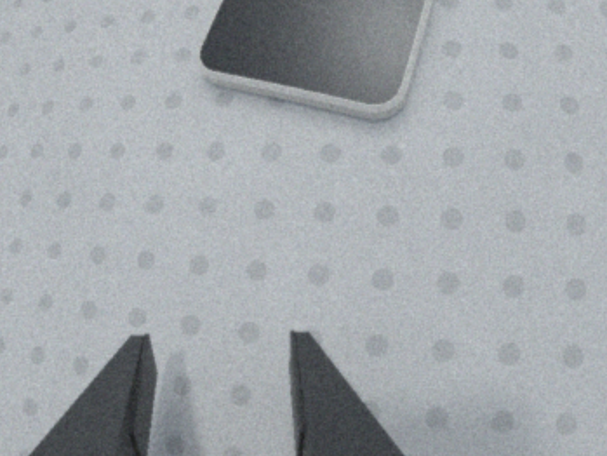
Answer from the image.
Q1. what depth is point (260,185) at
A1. 178mm

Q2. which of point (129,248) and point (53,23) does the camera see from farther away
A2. point (53,23)

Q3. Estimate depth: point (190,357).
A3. 169mm

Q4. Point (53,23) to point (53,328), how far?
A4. 133mm

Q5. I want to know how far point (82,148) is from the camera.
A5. 196mm

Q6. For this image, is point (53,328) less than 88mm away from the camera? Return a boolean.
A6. false

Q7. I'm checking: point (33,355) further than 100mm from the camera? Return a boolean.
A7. true

